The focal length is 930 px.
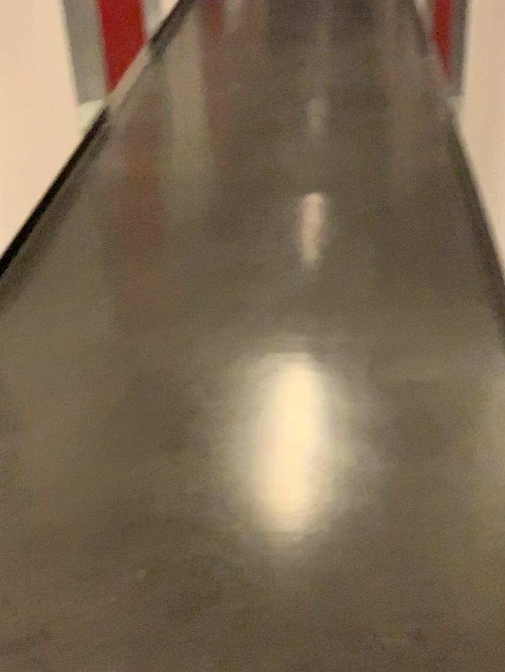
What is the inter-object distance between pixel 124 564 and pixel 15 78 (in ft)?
6.14

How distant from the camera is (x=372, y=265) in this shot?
2.91 metres

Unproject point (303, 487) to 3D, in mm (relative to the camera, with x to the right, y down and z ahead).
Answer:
(110, 328, 2013)

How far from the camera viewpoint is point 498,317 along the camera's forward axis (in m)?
2.57

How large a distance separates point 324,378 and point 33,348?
0.80m

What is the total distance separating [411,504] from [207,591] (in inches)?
18.7

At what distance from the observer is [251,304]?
2.73 meters

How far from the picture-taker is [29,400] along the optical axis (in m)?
2.35

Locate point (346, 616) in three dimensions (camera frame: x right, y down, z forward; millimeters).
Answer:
(172, 516, 1694)

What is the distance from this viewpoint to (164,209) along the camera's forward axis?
335 centimetres

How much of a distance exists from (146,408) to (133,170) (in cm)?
166

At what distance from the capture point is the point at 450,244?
302 centimetres

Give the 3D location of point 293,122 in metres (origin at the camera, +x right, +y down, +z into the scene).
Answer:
(0.19, -0.96, 4.14)

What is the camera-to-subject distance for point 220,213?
10.8 feet

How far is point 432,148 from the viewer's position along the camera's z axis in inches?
147

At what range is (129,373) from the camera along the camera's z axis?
2433 mm
